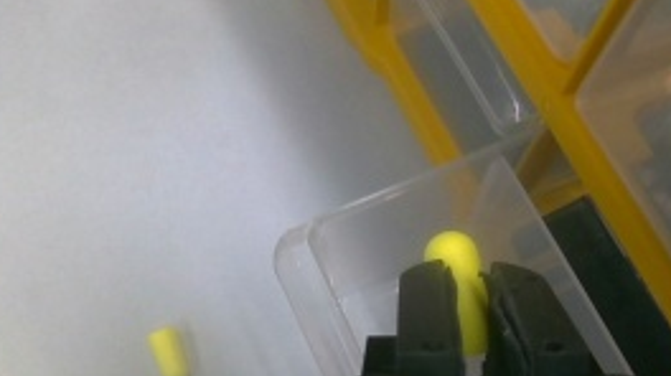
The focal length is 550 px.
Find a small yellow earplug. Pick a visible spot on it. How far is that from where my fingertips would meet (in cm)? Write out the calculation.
Where the fingertips would meet: pixel (462, 305), depth: about 11.2 cm
Small yellow earplug: pixel (463, 280), depth: about 9.2 cm
Ahead = object depth - fingertip depth = 9.2 - 11.2 = -2.0 cm
Right of the fingertips: about -0.1 cm
Down from the fingertips: about -0.5 cm
Straight-line distance = sqrt(ahead^2 + right^2 + down^2) = sqrt((-2.0)^2 + (-0.1)^2 + (-0.5)^2) = 2.1 cm
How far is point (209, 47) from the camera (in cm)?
29.6
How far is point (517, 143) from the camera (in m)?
0.181
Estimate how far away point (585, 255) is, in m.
0.256
